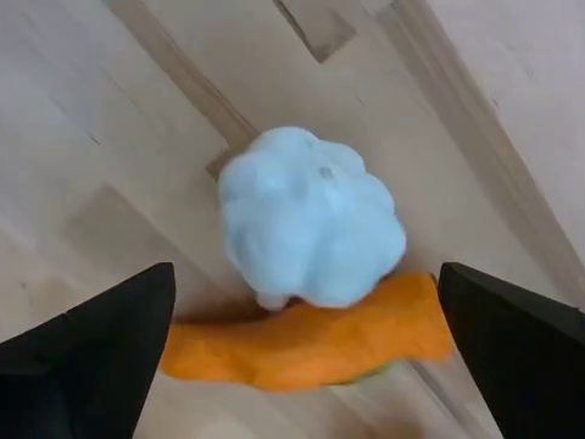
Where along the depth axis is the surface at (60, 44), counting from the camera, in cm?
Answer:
13.1
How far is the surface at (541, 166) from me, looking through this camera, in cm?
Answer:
17.1
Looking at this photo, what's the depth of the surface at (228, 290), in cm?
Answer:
17.0
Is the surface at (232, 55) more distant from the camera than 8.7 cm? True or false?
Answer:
true
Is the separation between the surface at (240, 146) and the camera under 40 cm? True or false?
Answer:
true
